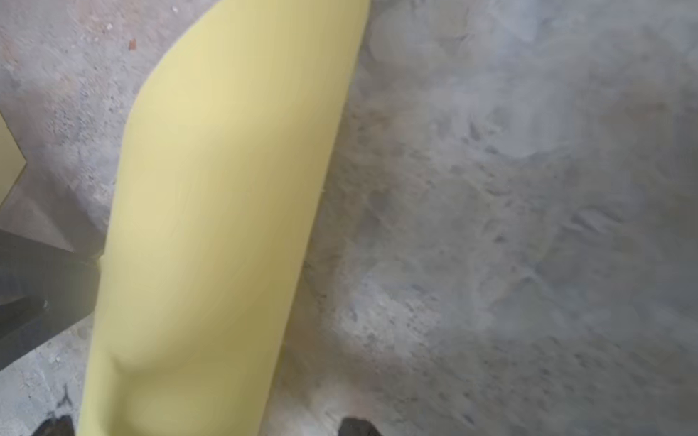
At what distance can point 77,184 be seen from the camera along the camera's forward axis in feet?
0.496

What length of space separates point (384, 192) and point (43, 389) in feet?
0.491

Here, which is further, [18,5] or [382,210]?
[18,5]

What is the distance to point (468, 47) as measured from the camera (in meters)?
0.111

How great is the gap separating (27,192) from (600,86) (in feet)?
0.583

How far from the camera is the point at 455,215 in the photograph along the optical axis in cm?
11.6

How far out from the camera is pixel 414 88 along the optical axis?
115 mm

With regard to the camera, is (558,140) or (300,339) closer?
(558,140)

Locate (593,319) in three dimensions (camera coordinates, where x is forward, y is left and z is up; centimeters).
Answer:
(11.1, -4.3, -1.7)

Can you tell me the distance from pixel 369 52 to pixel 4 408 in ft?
0.639

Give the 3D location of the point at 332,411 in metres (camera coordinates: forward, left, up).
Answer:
(0.130, 0.006, -0.045)

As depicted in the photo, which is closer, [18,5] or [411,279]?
[411,279]

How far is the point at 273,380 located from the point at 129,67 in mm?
99

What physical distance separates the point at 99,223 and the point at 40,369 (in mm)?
66

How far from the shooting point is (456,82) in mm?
112

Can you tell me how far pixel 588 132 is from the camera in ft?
0.353

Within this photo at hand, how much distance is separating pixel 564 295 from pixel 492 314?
0.013 meters

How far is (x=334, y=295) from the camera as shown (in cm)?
12.7

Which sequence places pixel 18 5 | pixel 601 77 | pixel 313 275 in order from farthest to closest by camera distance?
pixel 18 5 → pixel 313 275 → pixel 601 77

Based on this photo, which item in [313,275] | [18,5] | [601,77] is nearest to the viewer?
[601,77]

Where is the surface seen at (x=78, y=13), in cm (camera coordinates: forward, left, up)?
(14.3, 9.3, 6.6)

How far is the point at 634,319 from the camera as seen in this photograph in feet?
0.360

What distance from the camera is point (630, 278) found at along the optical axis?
0.358 feet
